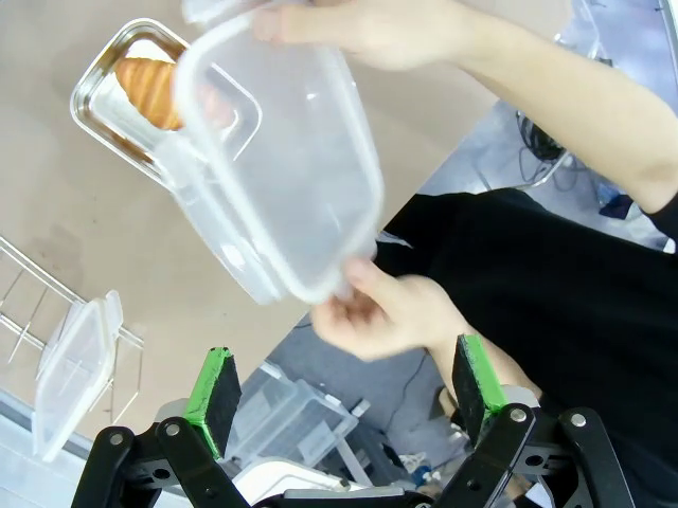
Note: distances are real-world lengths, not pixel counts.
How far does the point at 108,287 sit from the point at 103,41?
0.289m

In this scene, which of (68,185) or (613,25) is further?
(613,25)

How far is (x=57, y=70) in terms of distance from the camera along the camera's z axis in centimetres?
30.2

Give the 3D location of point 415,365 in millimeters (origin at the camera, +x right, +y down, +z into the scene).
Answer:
(429, 573, 2067)

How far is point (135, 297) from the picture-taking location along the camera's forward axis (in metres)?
0.433

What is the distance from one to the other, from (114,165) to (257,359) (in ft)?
1.081

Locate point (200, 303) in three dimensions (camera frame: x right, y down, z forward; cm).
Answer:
(-17.7, 5.2, 47.4)

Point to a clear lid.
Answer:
[281, 158]

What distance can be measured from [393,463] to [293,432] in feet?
1.997

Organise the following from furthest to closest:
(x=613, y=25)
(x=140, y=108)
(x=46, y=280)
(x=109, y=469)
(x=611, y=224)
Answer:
(x=611, y=224) → (x=613, y=25) → (x=46, y=280) → (x=140, y=108) → (x=109, y=469)

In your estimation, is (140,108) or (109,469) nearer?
(109,469)

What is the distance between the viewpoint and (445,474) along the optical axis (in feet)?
9.072

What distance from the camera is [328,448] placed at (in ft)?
6.126

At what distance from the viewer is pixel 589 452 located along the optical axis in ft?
0.238

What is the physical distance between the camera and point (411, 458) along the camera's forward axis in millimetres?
2399

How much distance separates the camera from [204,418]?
0.322ft

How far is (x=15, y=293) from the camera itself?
35.4cm

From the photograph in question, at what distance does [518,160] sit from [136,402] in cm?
201.8
